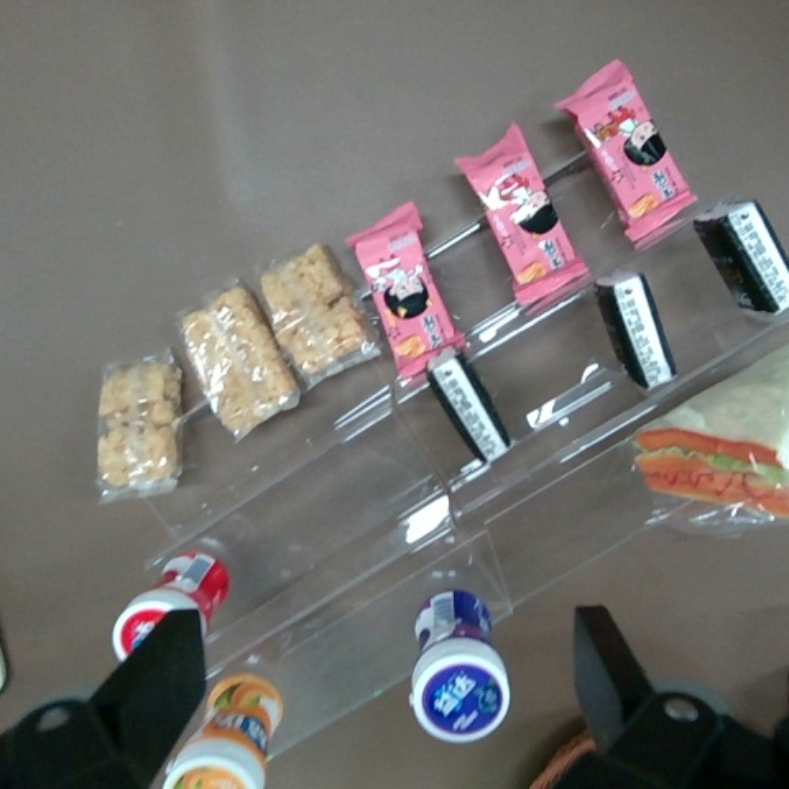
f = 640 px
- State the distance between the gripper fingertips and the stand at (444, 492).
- About 16.4 in.
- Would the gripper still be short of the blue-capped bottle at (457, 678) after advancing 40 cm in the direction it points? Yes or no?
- No.
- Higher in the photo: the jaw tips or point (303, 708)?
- The jaw tips.
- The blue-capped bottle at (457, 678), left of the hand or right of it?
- Right.
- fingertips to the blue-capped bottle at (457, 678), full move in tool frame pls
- Right by 0.8 in, down by 5.0 in and forward by 7.1 in.
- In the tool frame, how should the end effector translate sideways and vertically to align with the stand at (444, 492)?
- Right by 0.6 in and down by 3.4 in.
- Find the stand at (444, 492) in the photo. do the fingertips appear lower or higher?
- Lower.
